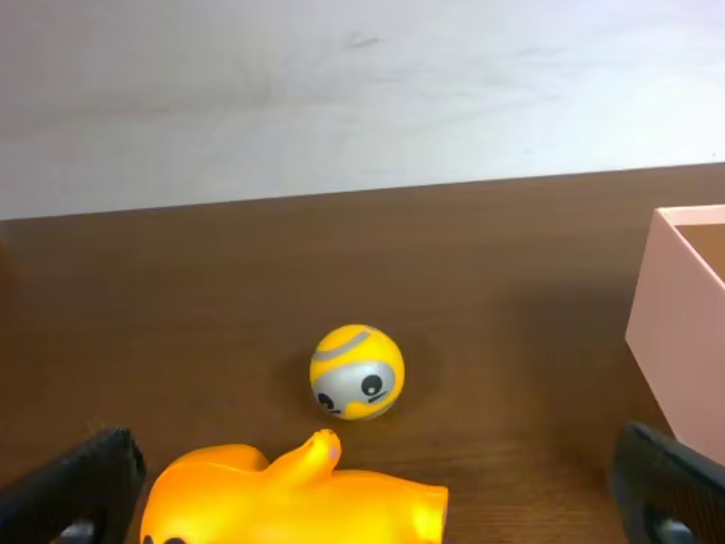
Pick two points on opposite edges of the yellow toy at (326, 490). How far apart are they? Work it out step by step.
Real span: about 13.2 cm
Opposite edges: (152, 490), (446, 490)
Span in pixels = 446 - 152 = 294 px
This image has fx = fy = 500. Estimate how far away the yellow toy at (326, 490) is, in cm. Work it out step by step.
Distance = focal length * real span / span in pixels = 500 * 13.2 / 294 = 22.4 cm
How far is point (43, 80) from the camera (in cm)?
56.9
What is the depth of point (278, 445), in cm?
30.6
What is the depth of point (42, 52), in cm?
55.5
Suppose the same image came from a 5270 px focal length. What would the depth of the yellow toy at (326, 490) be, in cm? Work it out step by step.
Distance = focal length * real span / span in pixels = 5270 * 13.2 / 294 = 236.6 cm
